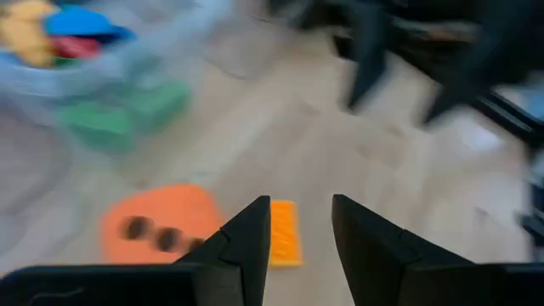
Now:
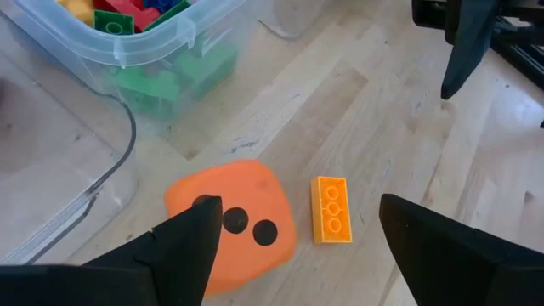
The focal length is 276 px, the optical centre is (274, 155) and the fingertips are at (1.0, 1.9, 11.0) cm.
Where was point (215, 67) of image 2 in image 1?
[164, 101]
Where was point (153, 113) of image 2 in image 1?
[104, 146]
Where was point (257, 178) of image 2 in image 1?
[190, 199]
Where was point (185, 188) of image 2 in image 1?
[121, 211]
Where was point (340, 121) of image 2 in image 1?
[293, 150]
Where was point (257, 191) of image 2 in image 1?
[189, 211]
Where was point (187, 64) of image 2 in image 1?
[137, 100]
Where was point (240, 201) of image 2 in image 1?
[172, 221]
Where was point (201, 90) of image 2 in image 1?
[152, 125]
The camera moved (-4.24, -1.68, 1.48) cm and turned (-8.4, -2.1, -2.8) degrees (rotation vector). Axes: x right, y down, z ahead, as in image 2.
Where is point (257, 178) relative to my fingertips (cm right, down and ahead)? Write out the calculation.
Match in image 1: (190, 199)
Lens distortion: small
Without the rotation = (190, 199) rotated by (8.4, 2.1, 2.8) degrees = (201, 154)
Disparity in x = 201 - 257 = -56 px
Pixels from centre = 201 - 274 = -73 px
Depth = (focal length * move right - pixels from centre * move ahead) / disparity = (276 * (-4.24) - (-73) * 1.48) / (-56) = (-1170.24 - (-108.04)) / (-56) = -1062.2 / (-56) = 19.0 cm
Right of the camera = (x - centre x) * depth / focal length = (257 - 274) * 19.0 / 276 = -1.2 cm
Down from the camera = (y - centre y) * depth / focal length = (178 - 155) * 19.0 / 276 = 1.6 cm
Offset = (right, down, depth) - fingertips = (-1.2, 1.6, 19.0) - (1.0, 1.9, 11.0) = (-2.2, -0.3, 8.0) cm
Would closing now pinch that exact spot? no
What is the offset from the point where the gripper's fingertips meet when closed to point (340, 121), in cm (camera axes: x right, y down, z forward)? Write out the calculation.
Match in image 1: (293, 150)
Lens distortion: small
Without the rotation = (293, 150) rotated by (8.4, 2.1, 2.8) degrees = (305, 110)
Disparity in x = 305 - 340 = -35 px
Pixels from centre = 305 - 274 = 31 px
Depth = (focal length * move right - pixels from centre * move ahead) / disparity = (276 * (-4.24) - 31 * 1.48) / (-35) = (-1170.24 - 45.88) / (-35) = -1216.12 / (-35) = 34.7 cm
Right of the camera = (x - centre x) * depth / focal length = (340 - 274) * 34.7 / 276 = 8.3 cm
Down from the camera = (y - centre y) * depth / focal length = (121 - 155) * 34.7 / 276 = -4.3 cm
Offset = (right, down, depth) - fingertips = (8.3, -4.3, 34.7) - (1.0, 1.9, 11.0) = (7.3, -6.2, 23.7) cm
Would closing now pinch that exact spot? no
